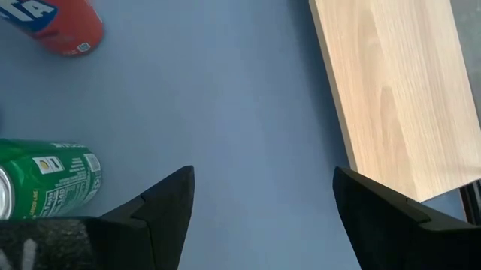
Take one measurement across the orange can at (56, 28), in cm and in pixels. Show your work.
Real size ≈ 7.2 cm
Edges: (19, 28), (102, 28)
Size in pixels = 102 - 19 = 83 px
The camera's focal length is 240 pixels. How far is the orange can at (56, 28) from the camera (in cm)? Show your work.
Depth = focal length × real size / size in pixels = 240 × 7.2 / 83 = 20.8 cm
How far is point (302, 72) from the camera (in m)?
0.304
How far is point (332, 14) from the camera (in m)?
0.272
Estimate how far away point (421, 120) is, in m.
0.295
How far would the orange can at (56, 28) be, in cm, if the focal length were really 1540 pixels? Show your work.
Depth = focal length × real size / size in pixels = 1540 × 7.2 / 83 = 133.6 cm
